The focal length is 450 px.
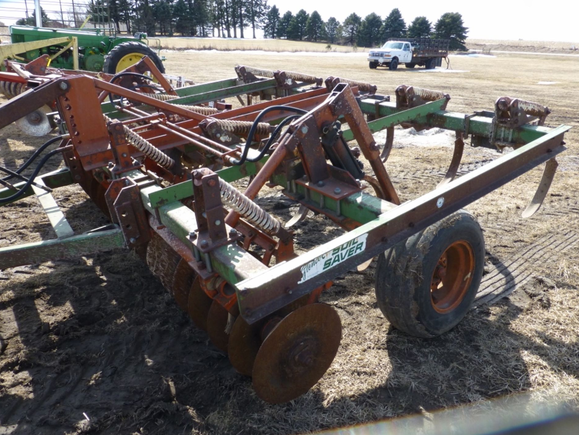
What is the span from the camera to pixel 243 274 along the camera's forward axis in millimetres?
1998

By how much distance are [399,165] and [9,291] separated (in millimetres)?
5113

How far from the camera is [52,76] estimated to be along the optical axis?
368 centimetres

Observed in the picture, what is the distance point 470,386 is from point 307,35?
244 feet

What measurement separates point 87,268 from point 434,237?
2978 millimetres

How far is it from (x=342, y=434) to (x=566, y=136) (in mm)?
8132

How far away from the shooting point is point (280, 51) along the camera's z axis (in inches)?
1564

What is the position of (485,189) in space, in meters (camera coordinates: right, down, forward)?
(1.27, -0.18, 2.88)

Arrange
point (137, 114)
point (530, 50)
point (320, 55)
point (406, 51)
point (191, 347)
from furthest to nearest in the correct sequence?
point (530, 50) > point (320, 55) > point (406, 51) > point (137, 114) > point (191, 347)

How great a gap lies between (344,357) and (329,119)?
5.09 feet

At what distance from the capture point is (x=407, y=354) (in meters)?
2.98

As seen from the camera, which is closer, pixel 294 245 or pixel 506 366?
pixel 506 366

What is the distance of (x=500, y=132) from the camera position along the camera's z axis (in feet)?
12.9

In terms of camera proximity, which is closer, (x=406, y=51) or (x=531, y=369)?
(x=531, y=369)

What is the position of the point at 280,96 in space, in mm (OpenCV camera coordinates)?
(-117, -1538, 5700)

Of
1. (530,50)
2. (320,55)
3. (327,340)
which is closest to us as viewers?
(327,340)

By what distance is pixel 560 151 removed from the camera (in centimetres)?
348

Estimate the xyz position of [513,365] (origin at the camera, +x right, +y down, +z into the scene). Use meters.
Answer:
(1.44, 0.95, 2.86)

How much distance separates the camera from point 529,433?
2.43 metres

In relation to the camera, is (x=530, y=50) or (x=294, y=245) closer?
(x=294, y=245)

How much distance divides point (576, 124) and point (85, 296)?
9.99 meters

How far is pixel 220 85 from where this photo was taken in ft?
19.1

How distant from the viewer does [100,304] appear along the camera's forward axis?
3488 mm
